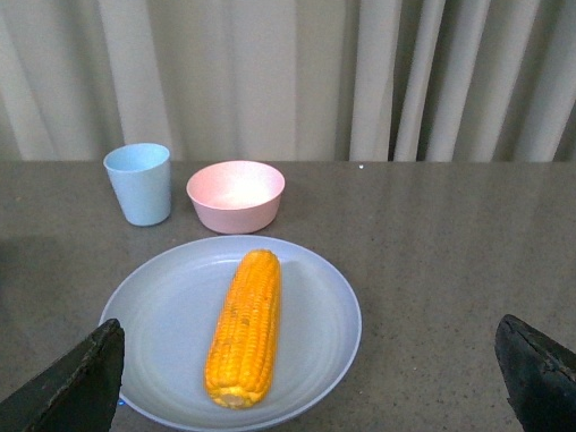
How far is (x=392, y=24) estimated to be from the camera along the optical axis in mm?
589

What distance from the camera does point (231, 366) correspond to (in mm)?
323

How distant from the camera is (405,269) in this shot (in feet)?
1.611

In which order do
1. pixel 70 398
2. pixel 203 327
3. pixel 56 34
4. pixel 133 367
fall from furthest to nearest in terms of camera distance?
1. pixel 56 34
2. pixel 203 327
3. pixel 133 367
4. pixel 70 398

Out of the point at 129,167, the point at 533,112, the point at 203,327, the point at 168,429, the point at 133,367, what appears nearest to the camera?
the point at 168,429

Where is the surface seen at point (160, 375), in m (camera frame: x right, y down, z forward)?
(-0.105, 0.131, 0.362)

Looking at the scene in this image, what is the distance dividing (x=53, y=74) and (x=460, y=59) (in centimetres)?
57.2

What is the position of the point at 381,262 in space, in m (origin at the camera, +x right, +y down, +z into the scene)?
(0.103, 0.052, 0.502)

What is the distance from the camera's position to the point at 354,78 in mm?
665

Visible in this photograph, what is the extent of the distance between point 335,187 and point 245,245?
21.2cm

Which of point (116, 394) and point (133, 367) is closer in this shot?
point (116, 394)

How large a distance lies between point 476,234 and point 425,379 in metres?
0.242

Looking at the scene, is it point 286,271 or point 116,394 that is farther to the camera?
point 286,271

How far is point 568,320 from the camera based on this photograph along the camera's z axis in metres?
0.431

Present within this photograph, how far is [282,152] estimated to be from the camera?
2.326 ft

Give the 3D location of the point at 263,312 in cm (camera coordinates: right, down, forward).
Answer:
(-2.0, 8.0, 37.0)

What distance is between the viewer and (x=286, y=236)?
1.784 ft

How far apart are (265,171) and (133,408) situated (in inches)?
14.07

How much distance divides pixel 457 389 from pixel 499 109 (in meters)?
0.466

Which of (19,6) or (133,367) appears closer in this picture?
(133,367)

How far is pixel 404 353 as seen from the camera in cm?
39.2

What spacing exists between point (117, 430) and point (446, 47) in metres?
0.606

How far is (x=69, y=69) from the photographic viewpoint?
25.43 inches
